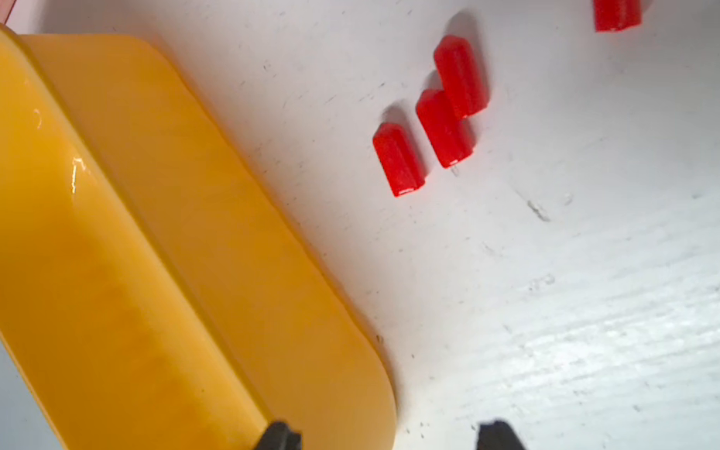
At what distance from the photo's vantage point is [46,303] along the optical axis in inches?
11.56

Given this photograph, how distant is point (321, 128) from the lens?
20.1cm

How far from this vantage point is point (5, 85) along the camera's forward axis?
0.755ft

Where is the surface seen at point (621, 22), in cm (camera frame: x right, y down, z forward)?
(6.6, -4.8, 12.4)

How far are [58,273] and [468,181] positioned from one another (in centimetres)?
24.1

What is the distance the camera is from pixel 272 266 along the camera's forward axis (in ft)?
0.680

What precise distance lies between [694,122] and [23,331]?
314 millimetres

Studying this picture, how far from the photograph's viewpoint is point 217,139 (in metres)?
0.225

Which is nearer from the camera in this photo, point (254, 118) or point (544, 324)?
point (544, 324)

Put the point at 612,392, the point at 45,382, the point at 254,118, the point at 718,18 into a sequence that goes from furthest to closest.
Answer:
the point at 45,382 → the point at 254,118 → the point at 612,392 → the point at 718,18

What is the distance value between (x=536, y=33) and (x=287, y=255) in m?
0.124

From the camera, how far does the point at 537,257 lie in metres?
0.169

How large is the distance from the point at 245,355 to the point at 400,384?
2.92 inches

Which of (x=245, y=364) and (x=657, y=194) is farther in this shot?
(x=245, y=364)

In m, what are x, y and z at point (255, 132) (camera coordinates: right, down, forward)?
(-0.044, -0.038, 0.222)

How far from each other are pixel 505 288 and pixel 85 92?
0.164 metres

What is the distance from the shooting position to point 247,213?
0.697 ft

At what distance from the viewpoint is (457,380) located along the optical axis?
0.206 meters

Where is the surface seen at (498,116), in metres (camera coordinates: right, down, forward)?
(0.044, -0.032, 0.160)

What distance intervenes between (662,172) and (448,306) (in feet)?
0.281

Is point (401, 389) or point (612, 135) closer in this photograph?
point (612, 135)

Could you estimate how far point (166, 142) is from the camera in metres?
0.204

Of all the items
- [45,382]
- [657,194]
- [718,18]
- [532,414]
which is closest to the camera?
[718,18]
